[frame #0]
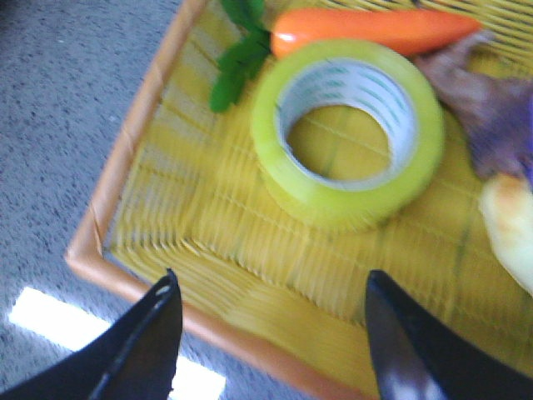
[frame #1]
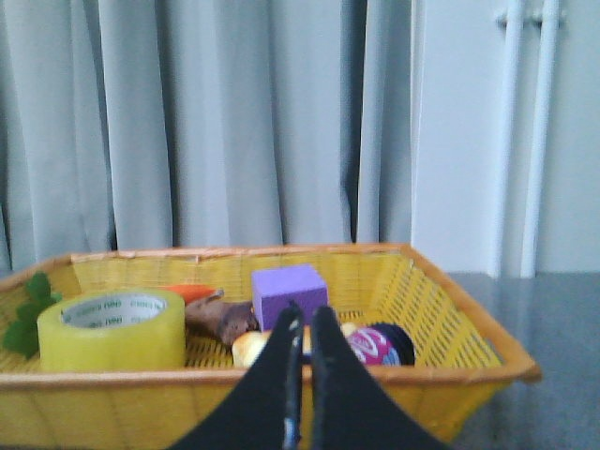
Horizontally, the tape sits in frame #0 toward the right.
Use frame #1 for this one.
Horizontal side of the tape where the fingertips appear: right
